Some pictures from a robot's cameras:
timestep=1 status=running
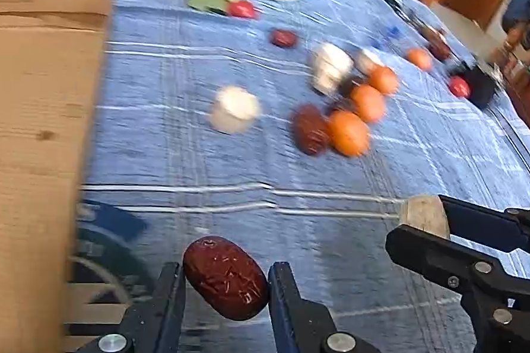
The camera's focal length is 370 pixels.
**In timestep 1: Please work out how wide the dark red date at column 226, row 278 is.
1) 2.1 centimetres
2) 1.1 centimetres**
1) 2.1 centimetres

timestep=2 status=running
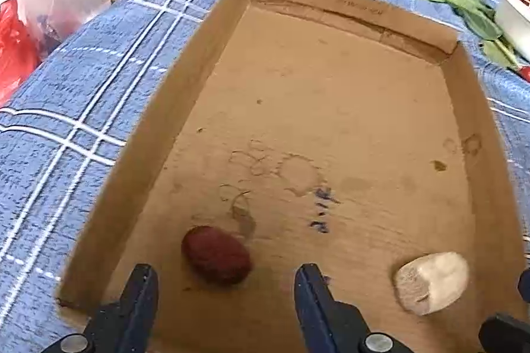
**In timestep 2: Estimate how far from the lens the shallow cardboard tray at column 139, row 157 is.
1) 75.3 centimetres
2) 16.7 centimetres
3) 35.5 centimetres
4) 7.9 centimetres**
2) 16.7 centimetres

